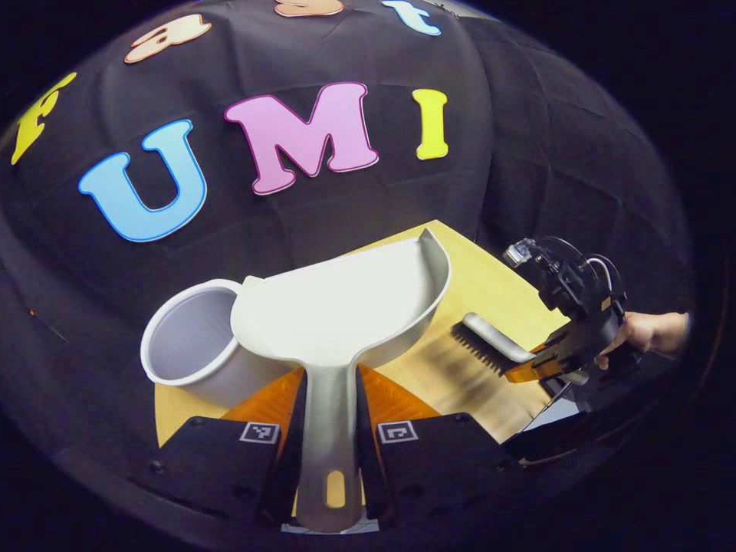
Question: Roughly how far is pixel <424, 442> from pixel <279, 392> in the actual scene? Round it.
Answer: about 7 cm

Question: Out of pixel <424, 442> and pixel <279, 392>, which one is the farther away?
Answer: pixel <279, 392>

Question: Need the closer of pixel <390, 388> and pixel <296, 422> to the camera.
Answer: pixel <296, 422>

